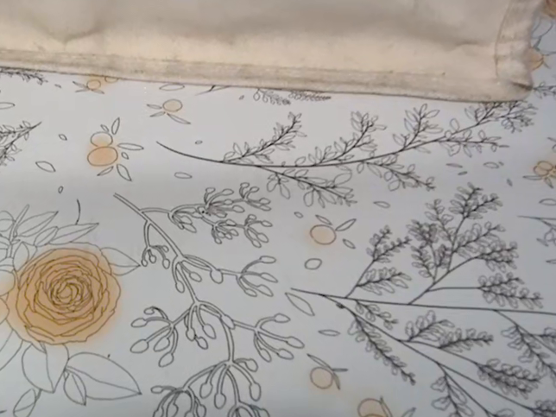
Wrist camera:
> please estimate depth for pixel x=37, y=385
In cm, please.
16.8 centimeters
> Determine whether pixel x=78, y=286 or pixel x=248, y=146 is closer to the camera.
pixel x=78, y=286
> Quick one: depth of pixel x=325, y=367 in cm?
19.1 centimeters
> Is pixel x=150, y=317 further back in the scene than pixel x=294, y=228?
no
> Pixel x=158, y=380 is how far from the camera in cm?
17.8 centimeters
